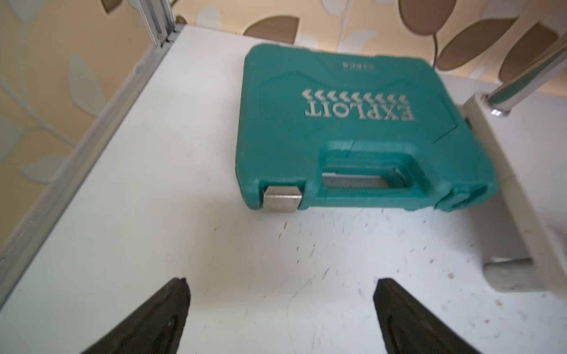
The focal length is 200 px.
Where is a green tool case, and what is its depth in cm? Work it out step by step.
Location: (352, 138)
Endpoints: (238, 126), (470, 128)
Apparent size = sqrt((470 - 238)**2 + (128 - 126)**2) = 232 px
Actual size ~ 23.6 cm
Distance from the camera = focal length * actual size / apparent size = 200 * 23.6 / 232 = 20.3 cm
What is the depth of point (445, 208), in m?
0.21
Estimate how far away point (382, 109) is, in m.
0.21
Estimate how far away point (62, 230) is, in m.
0.17
